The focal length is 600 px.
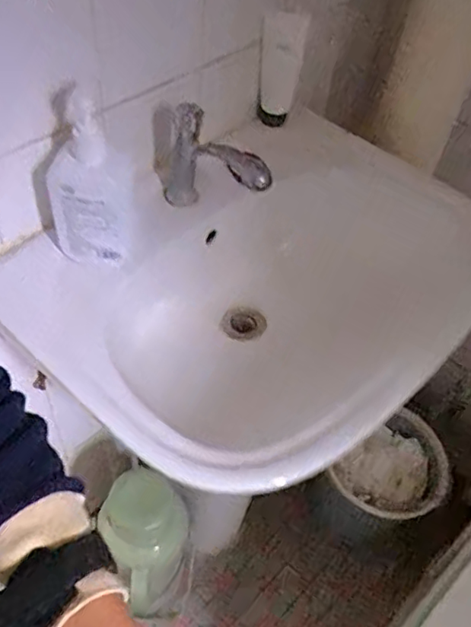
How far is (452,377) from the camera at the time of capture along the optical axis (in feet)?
3.963

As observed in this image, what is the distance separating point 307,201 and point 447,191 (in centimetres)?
21.5

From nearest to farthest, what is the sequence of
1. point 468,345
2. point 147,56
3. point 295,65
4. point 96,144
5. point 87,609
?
point 87,609, point 96,144, point 147,56, point 295,65, point 468,345

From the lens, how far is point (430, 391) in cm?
126.3

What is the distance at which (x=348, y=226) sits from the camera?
91.1 centimetres

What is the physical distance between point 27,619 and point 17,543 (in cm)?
4.4

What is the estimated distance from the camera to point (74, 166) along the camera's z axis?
0.588 metres

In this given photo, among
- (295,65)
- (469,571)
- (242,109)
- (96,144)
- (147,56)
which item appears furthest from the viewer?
(469,571)

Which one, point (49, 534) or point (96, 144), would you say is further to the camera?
point (96, 144)

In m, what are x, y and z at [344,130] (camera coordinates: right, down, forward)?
(0.153, -0.258, 0.863)

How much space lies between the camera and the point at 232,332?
2.630ft

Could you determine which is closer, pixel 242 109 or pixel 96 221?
pixel 96 221

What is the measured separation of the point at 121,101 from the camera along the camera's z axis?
73.0 cm

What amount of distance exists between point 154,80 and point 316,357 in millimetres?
423

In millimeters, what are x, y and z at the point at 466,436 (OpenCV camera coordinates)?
(484, 259, 1251)

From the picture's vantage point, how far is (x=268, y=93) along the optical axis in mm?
835

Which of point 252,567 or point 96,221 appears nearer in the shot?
point 96,221

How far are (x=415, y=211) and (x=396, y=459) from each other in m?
0.581

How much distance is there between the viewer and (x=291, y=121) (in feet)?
2.948

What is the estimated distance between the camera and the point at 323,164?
2.927 feet

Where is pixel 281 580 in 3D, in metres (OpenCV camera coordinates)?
(0.096, 0.551, 1.201)

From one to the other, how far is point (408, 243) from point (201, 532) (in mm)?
759

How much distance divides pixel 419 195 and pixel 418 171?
0.107 feet
